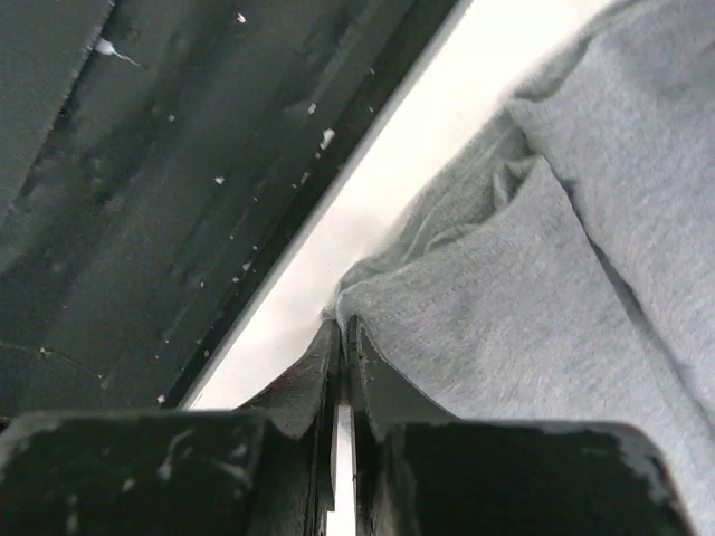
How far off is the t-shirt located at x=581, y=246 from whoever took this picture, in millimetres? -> Looks like 158 mm.
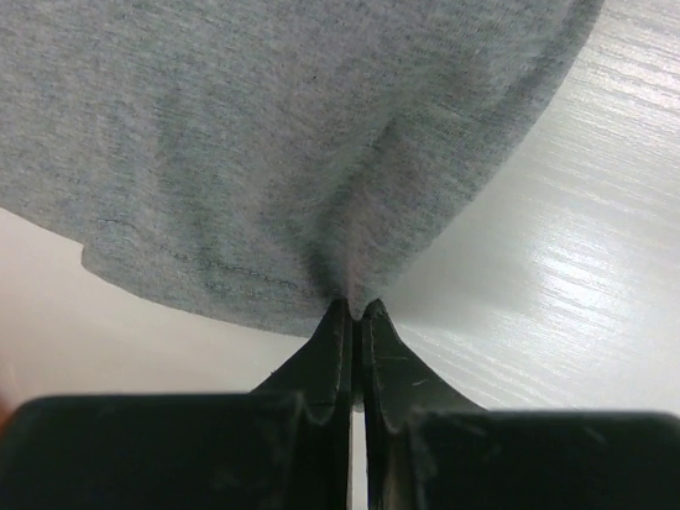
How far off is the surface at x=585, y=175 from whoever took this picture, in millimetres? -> Looks like 113 mm.
